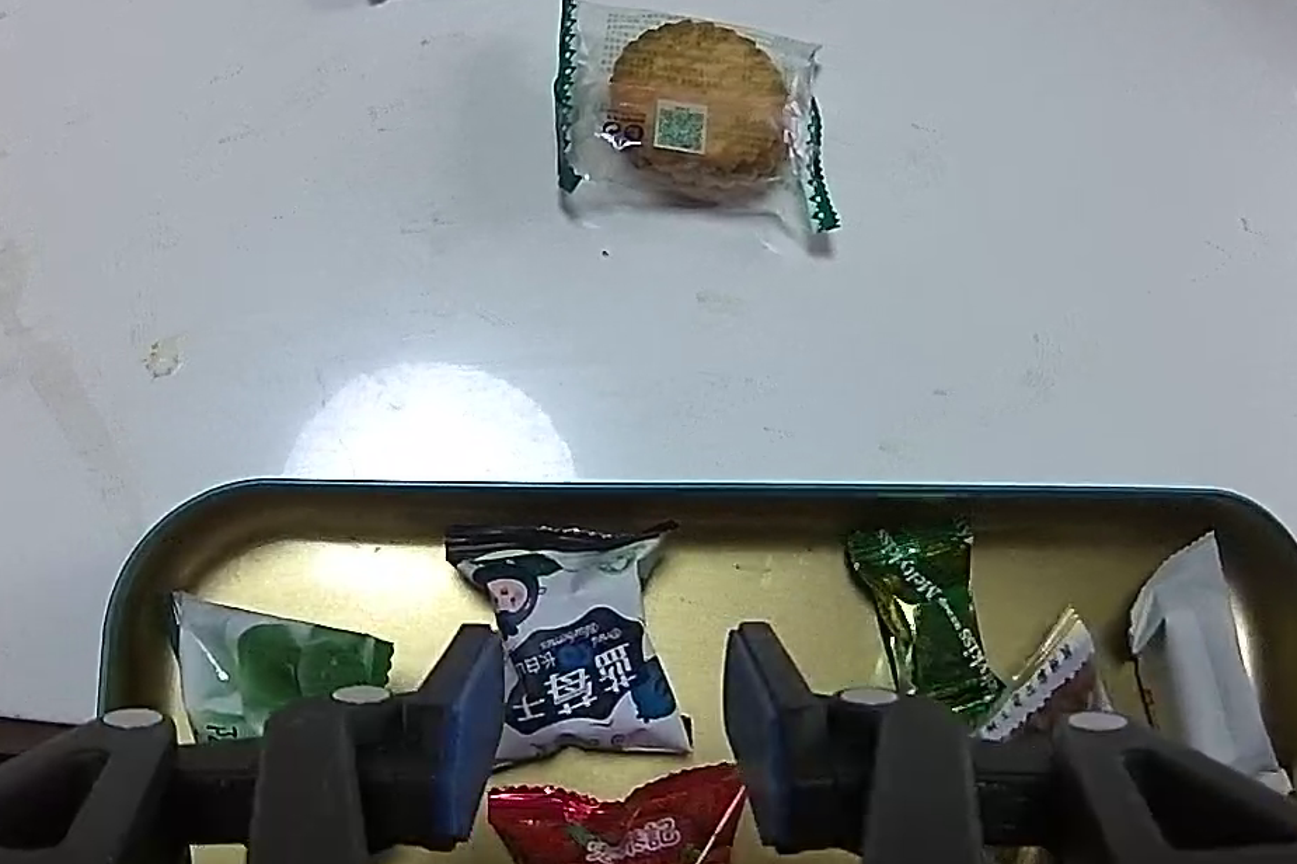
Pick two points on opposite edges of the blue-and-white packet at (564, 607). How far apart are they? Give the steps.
Real size ≈ 5.0 cm
Edge pixels: (555, 528), (582, 749)
Size in pixels = √((582 − 555)² + (749 − 528)²) = 223 px
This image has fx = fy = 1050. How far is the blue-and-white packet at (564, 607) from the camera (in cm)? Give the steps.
Depth = focal length × real size / size in pixels = 1050 × 5.0 / 223 = 23.5 cm
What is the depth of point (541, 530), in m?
0.235
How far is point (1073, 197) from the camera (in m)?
0.309
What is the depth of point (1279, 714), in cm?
24.3
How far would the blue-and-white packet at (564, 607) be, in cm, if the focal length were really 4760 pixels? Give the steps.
Depth = focal length × real size / size in pixels = 4760 × 5.0 / 223 = 106.7 cm
